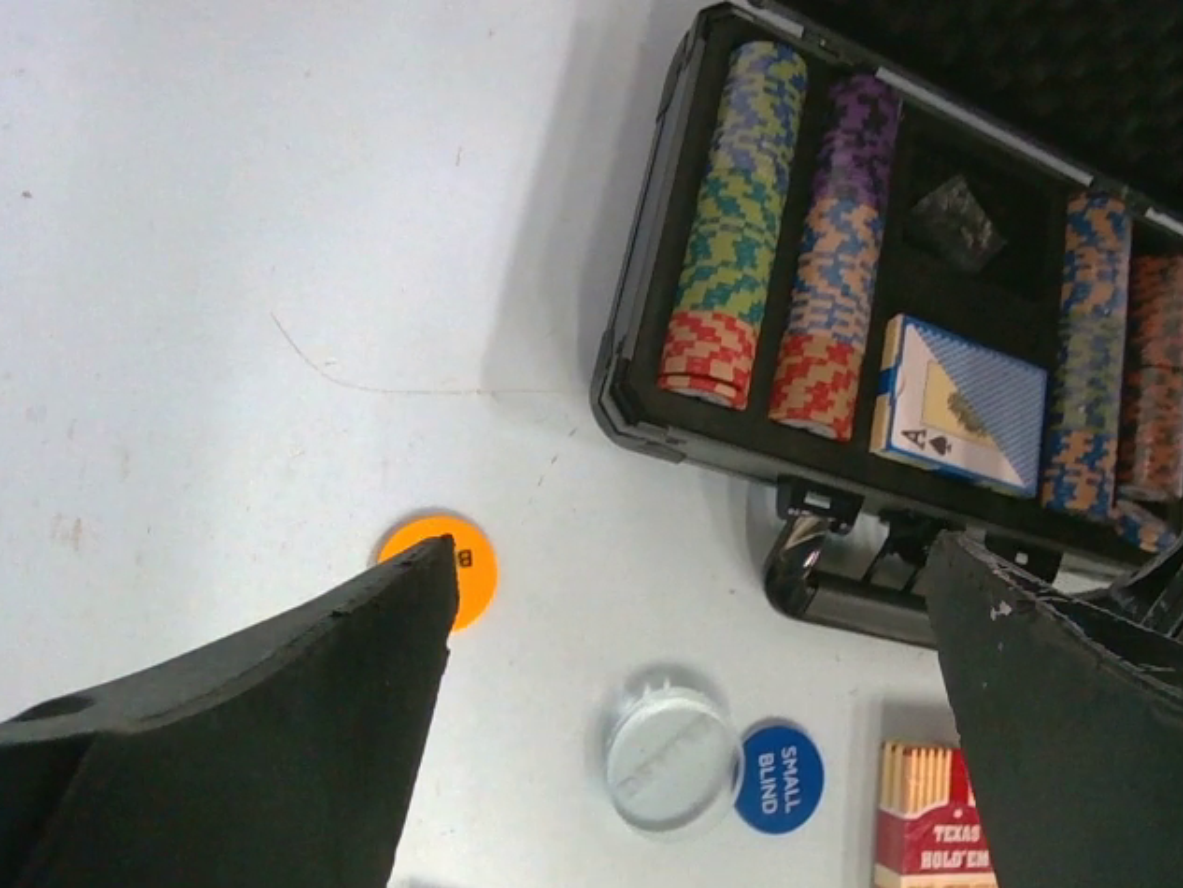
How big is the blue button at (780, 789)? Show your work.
Physical span ≈ 4.9 cm
Opposite edges: (780, 724), (780, 832)
Apparent span = 832 - 724 = 108 px
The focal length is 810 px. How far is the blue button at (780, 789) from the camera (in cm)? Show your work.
Distance from the camera = focal length · physical span / apparent span = 810 · 4.9 / 108 = 36.8 cm
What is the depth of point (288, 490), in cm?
31.8
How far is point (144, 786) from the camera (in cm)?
6.5
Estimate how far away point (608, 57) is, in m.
0.399
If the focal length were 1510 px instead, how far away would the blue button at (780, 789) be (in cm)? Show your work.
Distance from the camera = focal length · physical span / apparent span = 1510 · 4.9 / 108 = 68.5 cm
